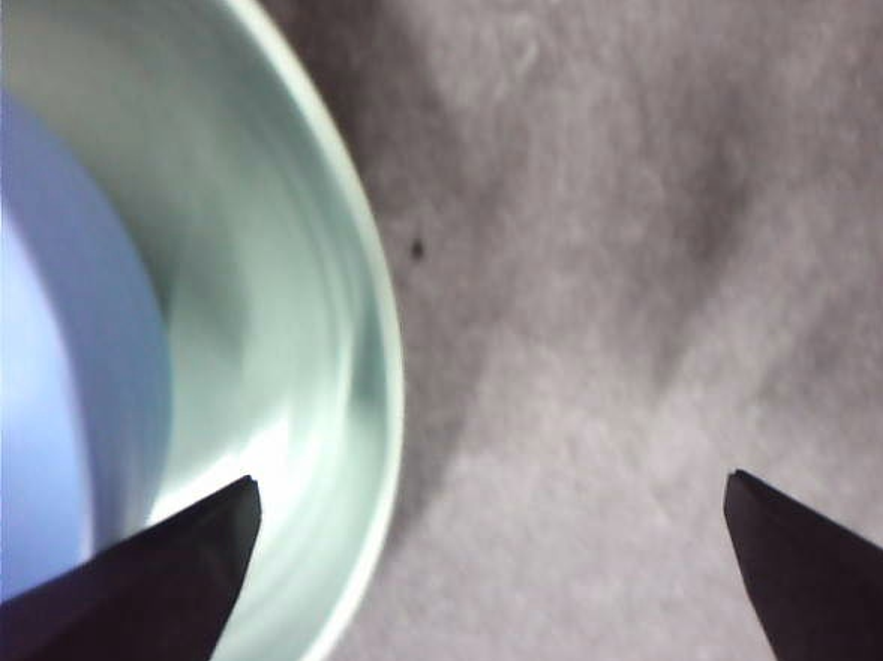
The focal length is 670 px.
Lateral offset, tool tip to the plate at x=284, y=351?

For the plate at x=284, y=351: 4.7 cm to the left.

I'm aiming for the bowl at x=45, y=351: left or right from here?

Left, I think.

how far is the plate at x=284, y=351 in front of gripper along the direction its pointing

Roughly 3.5 cm ahead of the tips.

